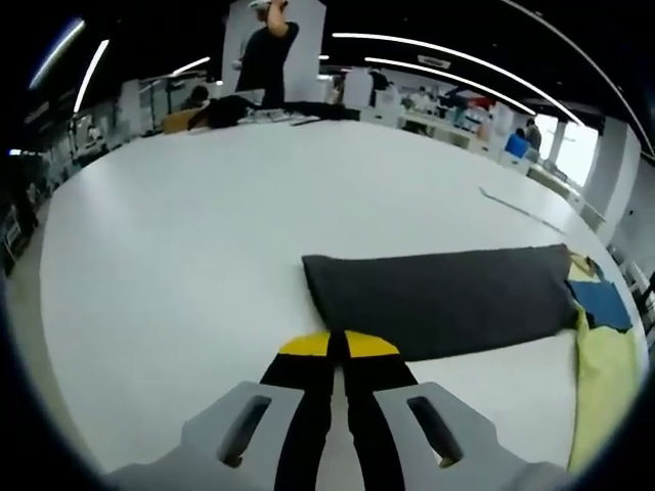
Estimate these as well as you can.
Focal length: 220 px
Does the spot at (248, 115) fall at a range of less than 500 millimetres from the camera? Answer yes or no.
No
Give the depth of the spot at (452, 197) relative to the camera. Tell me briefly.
Approximately 331 millimetres.
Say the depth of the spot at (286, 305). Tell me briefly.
Maybe 147 millimetres.
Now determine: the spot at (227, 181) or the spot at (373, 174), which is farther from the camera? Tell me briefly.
The spot at (373, 174).
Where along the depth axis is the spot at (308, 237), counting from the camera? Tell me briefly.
214 millimetres from the camera.
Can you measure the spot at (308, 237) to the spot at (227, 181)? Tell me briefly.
About 203 millimetres, straight-line.
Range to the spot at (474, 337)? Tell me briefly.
127 millimetres.
